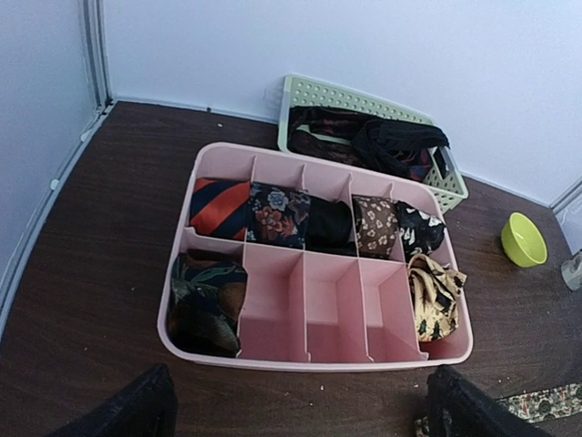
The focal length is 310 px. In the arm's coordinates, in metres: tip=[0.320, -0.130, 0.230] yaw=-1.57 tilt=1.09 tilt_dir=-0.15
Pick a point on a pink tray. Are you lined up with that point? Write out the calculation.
Pink tray: at (320, 313)
Where the gripper would land if lowered vertically: (241, 410)
Gap right in the image ≈ 0.080 m
Gap up in the image ≈ 0.112 m
Image right, in the arm's axes = (cos(yaw), sin(yaw)) = (cos(-1.57), sin(-1.57)) = (0.001, -1.000)
Image up, in the arm's axes = (-sin(yaw), cos(yaw)) = (1.000, 0.001)
Move = gap right × image right + gap up × image up = 0.080 × (0.001, -1.000) + 0.112 × (1.000, 0.001) = (0.112, -0.080) m
New position = tip + move = (0.320, -0.130) + (0.112, -0.080) = (0.432, -0.210) m
Length of the move = √(0.112² + (-0.080)²) = 0.138 m
Lined up (within 0.02 m)? 0.138 ≥ 0.02, so no
